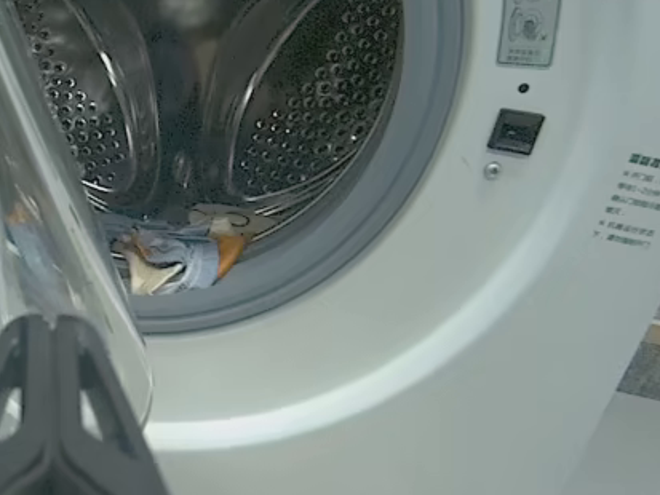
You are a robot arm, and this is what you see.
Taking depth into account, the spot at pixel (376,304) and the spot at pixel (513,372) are 0.08 m apart.
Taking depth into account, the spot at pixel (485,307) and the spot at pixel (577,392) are 0.07 m apart.
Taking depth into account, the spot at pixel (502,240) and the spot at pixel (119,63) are 0.46 m apart.
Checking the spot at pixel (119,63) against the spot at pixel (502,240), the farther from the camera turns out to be the spot at pixel (119,63).
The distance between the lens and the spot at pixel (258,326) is 0.51 m.
